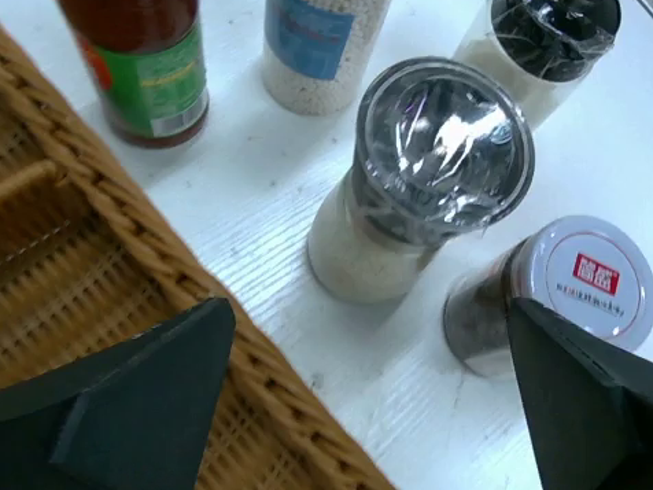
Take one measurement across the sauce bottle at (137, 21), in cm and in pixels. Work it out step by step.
Physical size ≈ 4.7 cm
Opposite edges: (77, 37), (198, 6)
Size in the image = √((198 − 77)² + (37 − 6)²) = 125 px
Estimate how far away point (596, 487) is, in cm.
8.5
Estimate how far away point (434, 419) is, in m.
0.278
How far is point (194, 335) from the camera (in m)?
0.117
